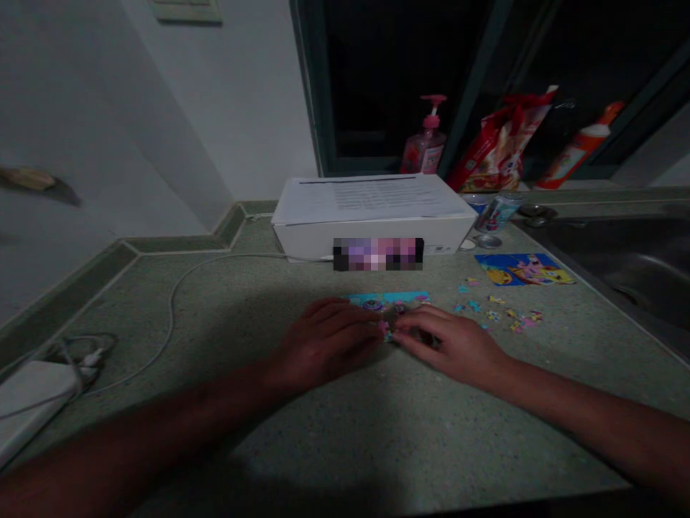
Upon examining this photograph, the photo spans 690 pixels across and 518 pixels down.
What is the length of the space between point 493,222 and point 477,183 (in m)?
0.156

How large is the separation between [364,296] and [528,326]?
25.6 cm

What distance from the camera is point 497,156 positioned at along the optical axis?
1.626 feet

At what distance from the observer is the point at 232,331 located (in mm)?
341

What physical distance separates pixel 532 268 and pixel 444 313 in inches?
12.07

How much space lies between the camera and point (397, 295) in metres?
0.376

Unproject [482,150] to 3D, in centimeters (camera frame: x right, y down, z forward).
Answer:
(31.9, -33.1, 49.1)

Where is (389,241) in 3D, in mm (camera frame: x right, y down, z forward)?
(86, -43, 421)

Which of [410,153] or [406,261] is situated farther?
[410,153]

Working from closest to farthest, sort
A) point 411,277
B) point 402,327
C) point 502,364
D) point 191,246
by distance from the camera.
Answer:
point 502,364
point 402,327
point 411,277
point 191,246

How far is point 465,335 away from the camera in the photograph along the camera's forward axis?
0.220 meters

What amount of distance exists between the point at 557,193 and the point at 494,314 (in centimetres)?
62.4

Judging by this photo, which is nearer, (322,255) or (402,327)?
(402,327)

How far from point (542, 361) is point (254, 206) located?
69.6 cm

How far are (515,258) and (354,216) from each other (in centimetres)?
35.1

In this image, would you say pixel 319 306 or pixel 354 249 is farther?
pixel 354 249

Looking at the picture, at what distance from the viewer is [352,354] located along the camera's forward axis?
0.784 ft

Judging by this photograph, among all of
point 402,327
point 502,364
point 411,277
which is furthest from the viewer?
point 411,277

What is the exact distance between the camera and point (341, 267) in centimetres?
41.9

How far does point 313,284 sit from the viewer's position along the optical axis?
0.409 m

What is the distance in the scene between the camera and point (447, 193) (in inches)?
16.42

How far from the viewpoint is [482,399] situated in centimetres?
25.0

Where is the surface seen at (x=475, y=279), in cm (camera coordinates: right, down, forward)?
(24.0, 5.0, 39.3)
